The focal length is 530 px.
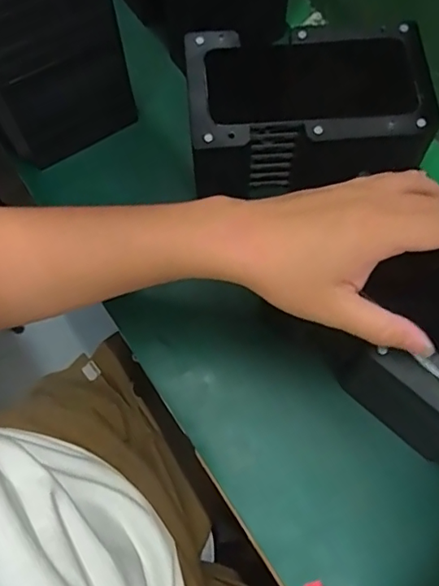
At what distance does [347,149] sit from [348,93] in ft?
0.176

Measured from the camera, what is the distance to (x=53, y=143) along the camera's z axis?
0.491 m

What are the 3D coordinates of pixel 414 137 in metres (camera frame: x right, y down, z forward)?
(0.150, -0.118, 0.415)

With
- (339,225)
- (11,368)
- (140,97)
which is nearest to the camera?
(339,225)

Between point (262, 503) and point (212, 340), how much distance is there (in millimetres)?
132

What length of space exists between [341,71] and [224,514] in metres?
0.585

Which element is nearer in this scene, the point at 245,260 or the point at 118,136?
the point at 245,260

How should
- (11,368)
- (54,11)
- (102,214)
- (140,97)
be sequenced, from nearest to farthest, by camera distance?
(102,214) < (54,11) < (140,97) < (11,368)

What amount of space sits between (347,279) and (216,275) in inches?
3.12

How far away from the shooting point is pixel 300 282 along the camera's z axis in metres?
0.313

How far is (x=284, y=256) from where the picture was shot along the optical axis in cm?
30.7

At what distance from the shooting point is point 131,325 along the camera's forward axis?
1.379ft

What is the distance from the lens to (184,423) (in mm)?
399

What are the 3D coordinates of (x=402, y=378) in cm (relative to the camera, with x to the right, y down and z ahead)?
(11.7, 5.5, 32.9)

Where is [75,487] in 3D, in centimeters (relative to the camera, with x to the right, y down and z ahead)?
(-11.2, 15.1, 39.8)

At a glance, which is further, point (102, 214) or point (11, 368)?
point (11, 368)

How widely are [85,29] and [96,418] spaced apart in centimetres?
34.9

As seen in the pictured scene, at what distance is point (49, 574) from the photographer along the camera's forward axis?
28.3 centimetres

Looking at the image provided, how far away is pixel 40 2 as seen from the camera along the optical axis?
0.385 meters

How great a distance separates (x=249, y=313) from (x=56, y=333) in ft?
3.200

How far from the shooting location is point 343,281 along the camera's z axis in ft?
1.011

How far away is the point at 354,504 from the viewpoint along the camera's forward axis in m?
0.371

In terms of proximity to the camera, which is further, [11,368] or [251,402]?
[11,368]
